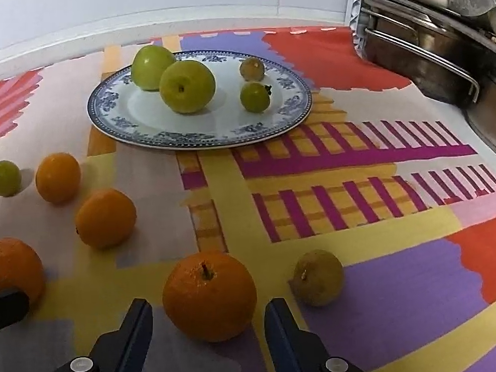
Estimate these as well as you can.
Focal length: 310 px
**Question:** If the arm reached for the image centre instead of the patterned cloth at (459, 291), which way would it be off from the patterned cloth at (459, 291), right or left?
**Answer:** left

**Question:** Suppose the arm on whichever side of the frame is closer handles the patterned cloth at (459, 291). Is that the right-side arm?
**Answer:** yes

